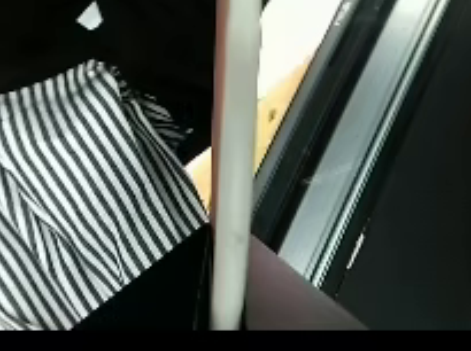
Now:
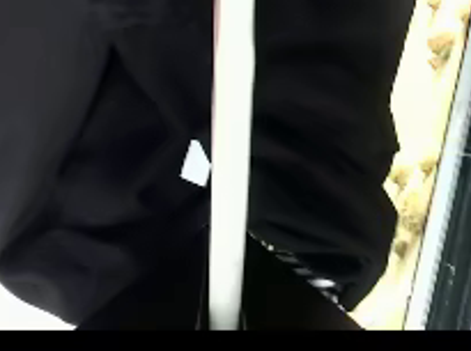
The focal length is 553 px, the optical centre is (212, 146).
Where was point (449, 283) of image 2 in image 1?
[304, 138]
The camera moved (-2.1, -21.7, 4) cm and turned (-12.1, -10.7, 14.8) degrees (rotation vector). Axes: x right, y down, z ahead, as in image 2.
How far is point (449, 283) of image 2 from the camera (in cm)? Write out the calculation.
Match in image 1: (304, 138)
Lens distortion: small
Corrected for the turn = (304, 138) rotated by (12.1, 10.7, -14.8) degrees = (397, -23)
Shift in y = -23 − 283 = -306 px
Pixels from centre = -23 − 146 = -169 px
Depth = (focal length × move down − pixels from centre × move ahead) / shift = (553 × (-21.7) − (-169) × 4) / (-306) = (-12000.1 − (-676)) / (-306) = -11324.1 / (-306) = 37.0 cm
